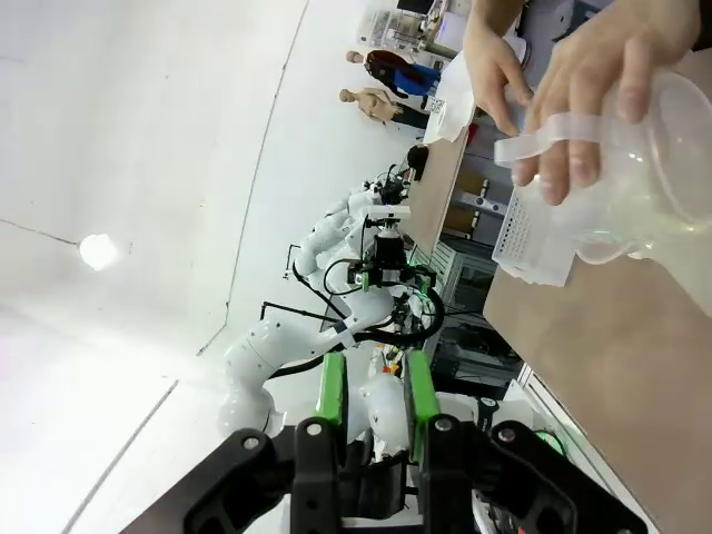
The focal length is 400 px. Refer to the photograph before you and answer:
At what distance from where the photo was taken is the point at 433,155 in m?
2.232

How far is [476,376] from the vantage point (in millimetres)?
2048

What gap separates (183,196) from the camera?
4.584 metres

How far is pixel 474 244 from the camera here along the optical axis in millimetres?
2365

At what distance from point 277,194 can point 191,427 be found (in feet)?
9.353

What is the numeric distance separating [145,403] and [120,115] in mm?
3540

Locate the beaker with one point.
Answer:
(656, 189)

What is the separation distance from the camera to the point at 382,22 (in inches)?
165.92

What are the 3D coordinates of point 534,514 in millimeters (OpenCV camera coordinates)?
(45, 61, 82)

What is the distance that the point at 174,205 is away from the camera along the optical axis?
459.9cm

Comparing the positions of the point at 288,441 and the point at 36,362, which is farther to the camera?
the point at 36,362

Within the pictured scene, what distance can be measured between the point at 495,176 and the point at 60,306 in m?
5.101

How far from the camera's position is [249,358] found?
0.813 m

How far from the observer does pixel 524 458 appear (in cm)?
8.6

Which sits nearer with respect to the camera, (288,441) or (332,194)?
(288,441)

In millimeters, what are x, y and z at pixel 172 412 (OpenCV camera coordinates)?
(-1607, 1213, 3110)

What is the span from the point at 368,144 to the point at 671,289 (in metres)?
4.547

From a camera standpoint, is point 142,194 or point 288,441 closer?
point 288,441
